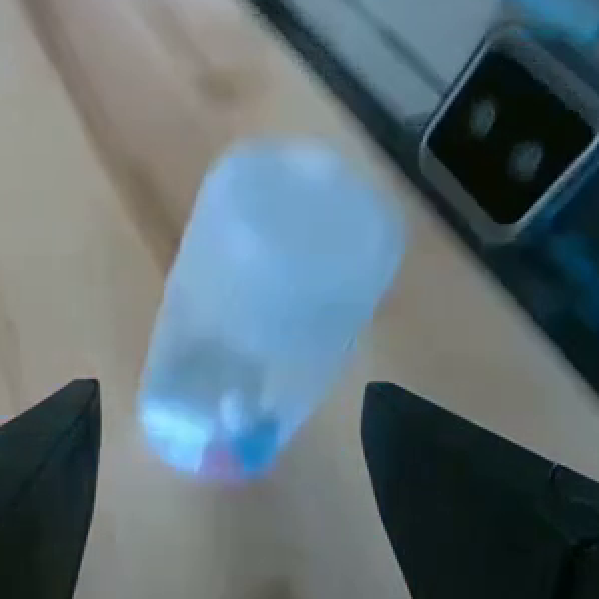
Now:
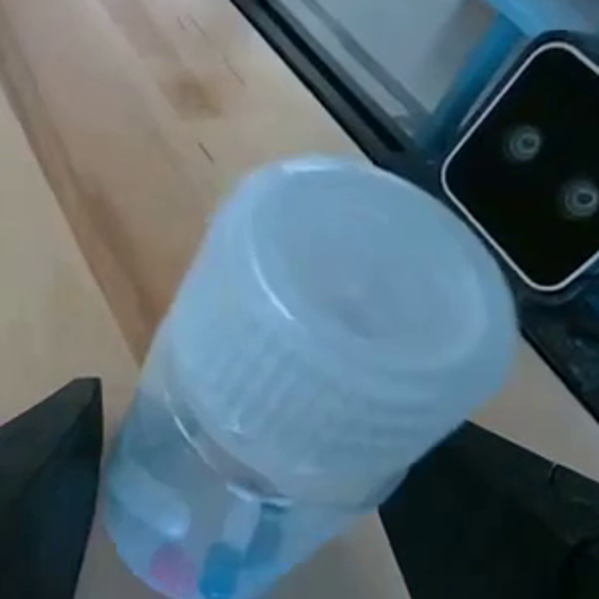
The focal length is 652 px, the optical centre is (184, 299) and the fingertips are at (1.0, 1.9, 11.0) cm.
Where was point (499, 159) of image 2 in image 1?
[468, 128]
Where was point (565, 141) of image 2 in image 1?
[516, 111]
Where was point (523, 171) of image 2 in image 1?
[486, 137]
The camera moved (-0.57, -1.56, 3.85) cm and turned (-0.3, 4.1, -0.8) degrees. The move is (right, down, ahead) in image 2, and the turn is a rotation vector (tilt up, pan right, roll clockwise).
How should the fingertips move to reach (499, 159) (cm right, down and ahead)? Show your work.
Same point in image 1: (468, 128)
Lens distortion: small
Corrected for the turn = (468, 128) rotated by (0.3, -4.1, 0.8) degrees = (417, 133)
Shift in x = 417 - 499 = -82 px
Pixels from centre = 417 - 184 = 233 px
Depth = (focal length * move right - pixels from centre * move ahead) / shift = (652 * (-0.57) - 233 * 3.85) / (-82) = (-371.64 - 897.05) / (-82) = -1268.69 / (-82) = 15.5 cm
Right of the camera = (x - centre x) * depth / focal length = (499 - 184) * 15.5 / 652 = 7.5 cm
Down from the camera = (y - centre y) * depth / focal length = (159 - 299) * 15.5 / 652 = -3.3 cm
Offset = (right, down, depth) - fingertips = (7.5, -3.3, 15.5) - (1.0, 1.9, 11.0) = (6.5, -5.2, 4.5) cm
If I closed now, would that point be between the fingertips? no
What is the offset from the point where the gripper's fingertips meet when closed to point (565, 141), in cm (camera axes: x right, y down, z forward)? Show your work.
Same point in image 1: (516, 111)
Lens distortion: small
Corrected for the turn = (516, 111) rotated by (0.3, -4.1, 0.8) degrees = (462, 118)
Shift in x = 462 - 565 = -103 px
Pixels from centre = 462 - 184 = 278 px
Depth = (focal length * move right - pixels from centre * move ahead) / shift = (652 * (-0.57) - 278 * 3.85) / (-103) = (-371.64 - 1070.3) / (-103) = -1441.94 / (-103) = 14.0 cm
Right of the camera ≈ 8.3 cm
Down from the camera ≈ -3.5 cm
Offset = (right, down, depth) - fingertips = (8.3, -3.5, 14.0) - (1.0, 1.9, 11.0) = (7.3, -5.4, 3.0) cm
If I closed now, would that point be between the fingertips? no
